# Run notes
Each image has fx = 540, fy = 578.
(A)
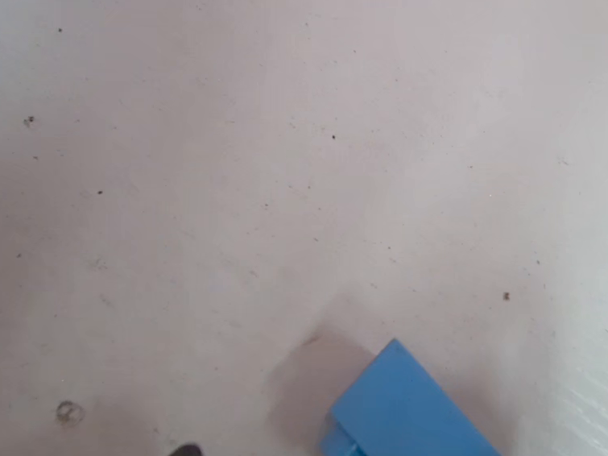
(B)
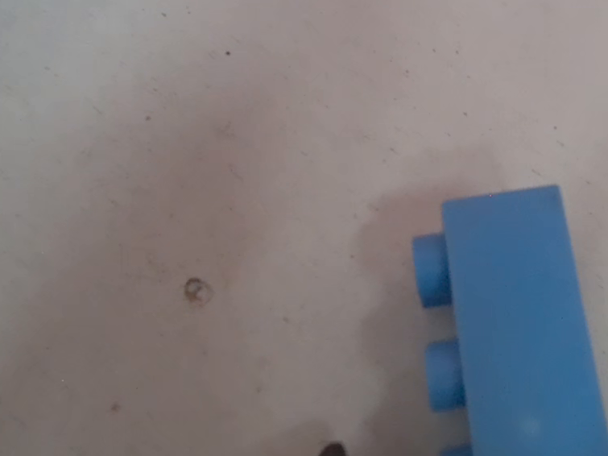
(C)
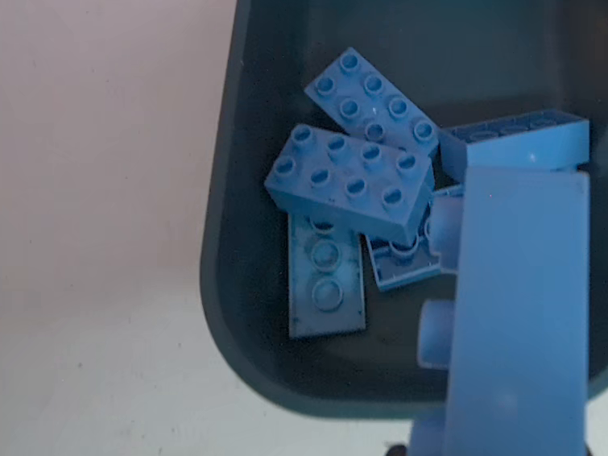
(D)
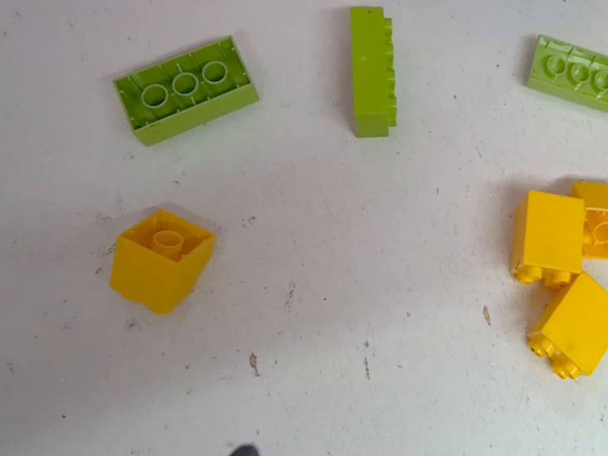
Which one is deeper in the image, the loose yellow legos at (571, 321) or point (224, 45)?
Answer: point (224, 45)
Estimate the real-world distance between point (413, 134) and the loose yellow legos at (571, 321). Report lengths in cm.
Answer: 14 centimeters
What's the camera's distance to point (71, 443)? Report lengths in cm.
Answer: 31 centimeters
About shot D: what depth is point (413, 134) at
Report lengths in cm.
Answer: 32 centimeters
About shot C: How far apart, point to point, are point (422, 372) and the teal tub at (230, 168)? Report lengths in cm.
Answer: 12 centimeters
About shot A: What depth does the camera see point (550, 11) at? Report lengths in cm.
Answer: 19 centimeters
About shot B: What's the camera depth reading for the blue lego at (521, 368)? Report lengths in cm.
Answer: 7 centimeters
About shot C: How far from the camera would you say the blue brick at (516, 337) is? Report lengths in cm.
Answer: 7 centimeters
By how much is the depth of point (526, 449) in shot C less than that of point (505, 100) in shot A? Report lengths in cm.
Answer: 10 centimeters
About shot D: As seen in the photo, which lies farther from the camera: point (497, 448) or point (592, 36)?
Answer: point (592, 36)
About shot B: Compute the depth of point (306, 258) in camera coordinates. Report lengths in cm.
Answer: 12 centimeters
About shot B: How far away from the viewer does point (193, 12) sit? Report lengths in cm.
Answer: 14 centimeters
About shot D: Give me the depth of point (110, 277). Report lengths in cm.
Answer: 32 centimeters
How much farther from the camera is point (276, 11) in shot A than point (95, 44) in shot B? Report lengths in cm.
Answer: 4 centimeters
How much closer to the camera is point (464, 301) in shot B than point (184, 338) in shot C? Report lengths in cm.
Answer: 19 centimeters
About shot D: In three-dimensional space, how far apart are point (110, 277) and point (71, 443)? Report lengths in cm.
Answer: 7 centimeters
